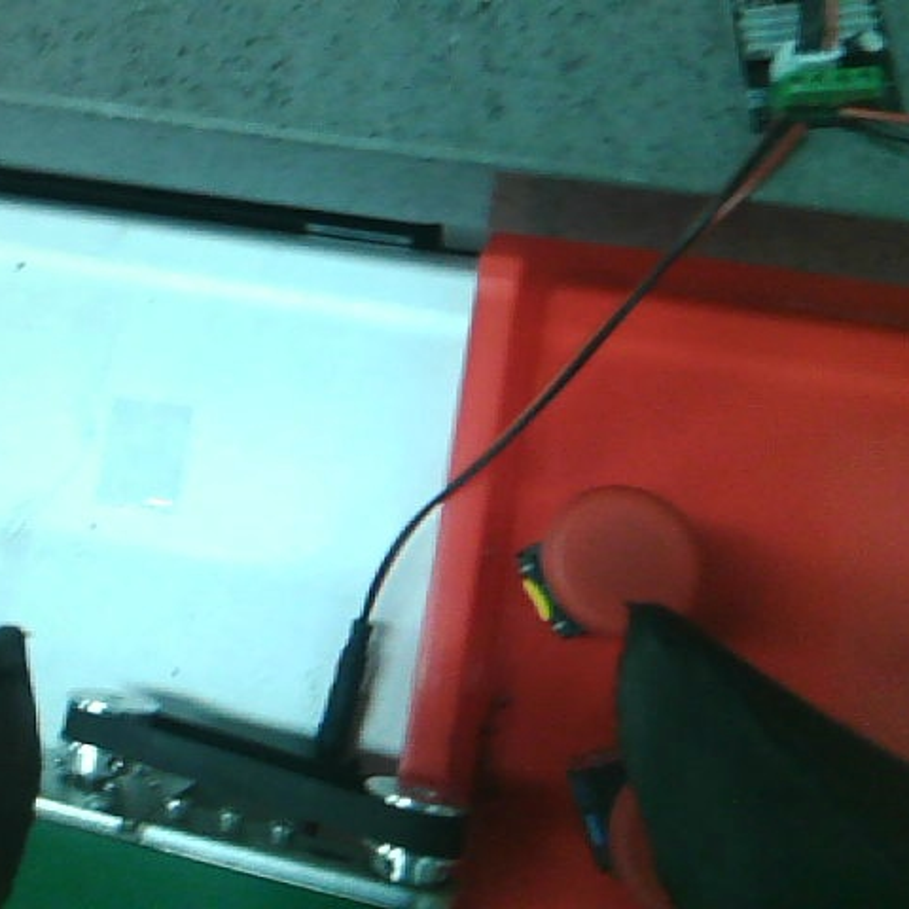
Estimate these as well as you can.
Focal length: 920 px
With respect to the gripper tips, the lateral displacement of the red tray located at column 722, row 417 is 13.1 cm right.
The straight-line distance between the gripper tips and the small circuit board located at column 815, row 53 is 19.2 cm.
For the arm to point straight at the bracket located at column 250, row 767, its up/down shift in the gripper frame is 9.9 cm down.
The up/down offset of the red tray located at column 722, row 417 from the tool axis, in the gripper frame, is 3.1 cm down.
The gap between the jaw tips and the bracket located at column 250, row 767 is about 14.3 cm.
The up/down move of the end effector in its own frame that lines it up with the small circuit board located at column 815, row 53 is 7.7 cm up.
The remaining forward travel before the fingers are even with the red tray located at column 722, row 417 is 18.8 cm.
